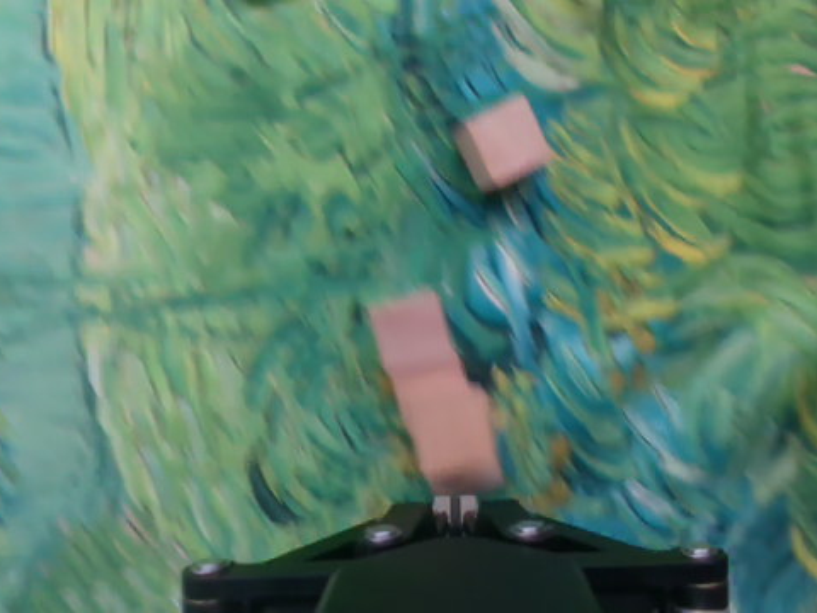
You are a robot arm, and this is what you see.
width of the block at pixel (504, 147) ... 36 millimetres
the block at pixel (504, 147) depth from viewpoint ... 330 millimetres
